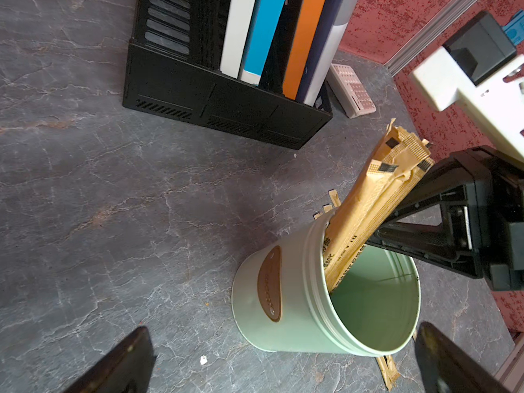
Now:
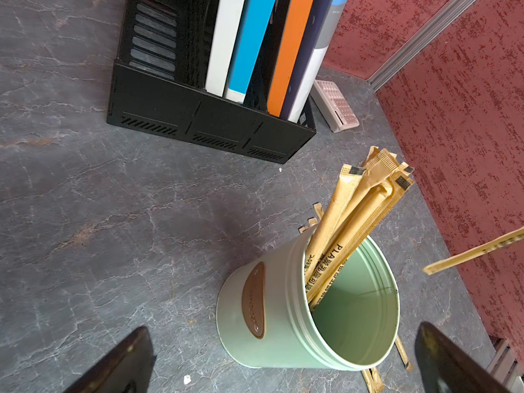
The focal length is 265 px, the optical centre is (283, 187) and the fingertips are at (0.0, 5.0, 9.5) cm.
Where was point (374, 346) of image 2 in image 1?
[393, 332]
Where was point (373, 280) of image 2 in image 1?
[393, 267]
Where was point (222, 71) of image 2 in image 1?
[237, 53]
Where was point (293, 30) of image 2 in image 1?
[311, 7]
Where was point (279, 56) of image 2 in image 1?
[295, 37]
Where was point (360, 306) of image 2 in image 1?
[379, 293]
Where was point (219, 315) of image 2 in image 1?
[234, 298]
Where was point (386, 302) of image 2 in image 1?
[406, 289]
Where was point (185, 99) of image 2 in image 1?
[200, 81]
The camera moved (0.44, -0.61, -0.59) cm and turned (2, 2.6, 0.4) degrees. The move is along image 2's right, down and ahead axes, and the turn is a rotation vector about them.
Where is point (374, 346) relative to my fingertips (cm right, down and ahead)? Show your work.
Same point in image 1: (393, 332)
Lens distortion: small
Corrected for the turn = (393, 332) rotated by (-2, -2.6, -0.4) degrees = (382, 341)
Parallax in x = 382 − 374 = 8 px, too small to triangulate
Depth ≈ 21.6 cm
Right of the camera ≈ 7.4 cm
Down from the camera ≈ 12.2 cm
From the fingertips = (right, down, depth) − fingertips = (7.4, 12.2, 21.6) − (0.0, 5.0, 9.5) = (7.4, 7.2, 12.1) cm
Between the fingers? no
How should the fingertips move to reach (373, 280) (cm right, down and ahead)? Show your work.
Same point in image 1: (393, 267)
Lens distortion: small
Corrected for the turn = (393, 267) rotated by (-2, -2.6, -0.4) degrees = (381, 275)
Parallax in x = 381 − 373 = 8 px, too small to triangulate
Depth ≈ 25.2 cm
Right of the camera ≈ 8.6 cm
Down from the camera ≈ 8.3 cm
From the fingertips = (right, down, depth) − fingertips = (8.6, 8.3, 25.2) − (0.0, 5.0, 9.5) = (8.6, 3.3, 15.7) cm
Between the fingers? no
